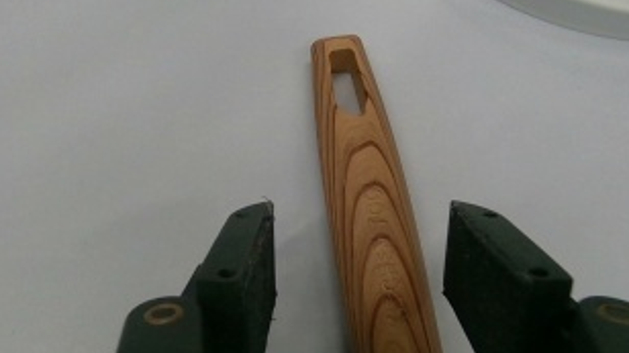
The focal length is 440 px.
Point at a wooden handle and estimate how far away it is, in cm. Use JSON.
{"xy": [376, 241], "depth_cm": 11.6}
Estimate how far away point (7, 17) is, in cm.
14.1
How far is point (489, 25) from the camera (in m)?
0.14
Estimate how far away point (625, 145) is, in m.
0.13
